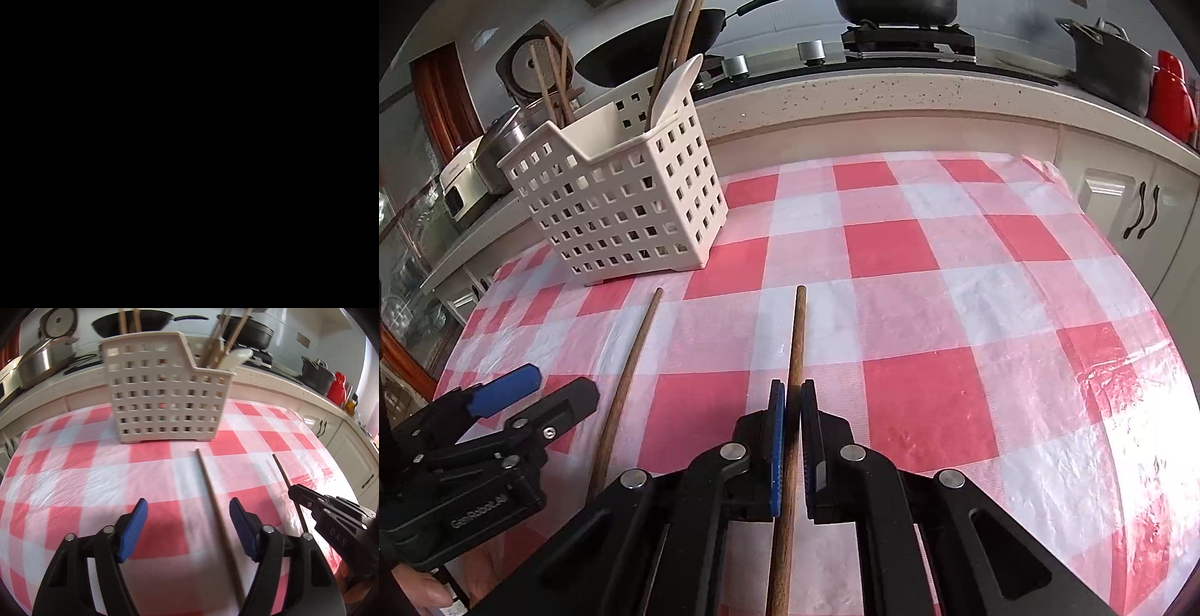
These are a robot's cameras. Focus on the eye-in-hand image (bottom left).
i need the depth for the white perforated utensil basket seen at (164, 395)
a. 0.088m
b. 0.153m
b.
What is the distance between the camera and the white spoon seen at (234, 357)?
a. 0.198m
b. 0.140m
b.
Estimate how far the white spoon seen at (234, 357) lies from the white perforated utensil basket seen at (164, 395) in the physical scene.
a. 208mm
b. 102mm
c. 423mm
b.
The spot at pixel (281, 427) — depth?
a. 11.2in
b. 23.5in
a.
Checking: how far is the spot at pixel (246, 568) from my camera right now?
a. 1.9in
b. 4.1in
b.
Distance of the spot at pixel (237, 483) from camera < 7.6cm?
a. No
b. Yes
a.
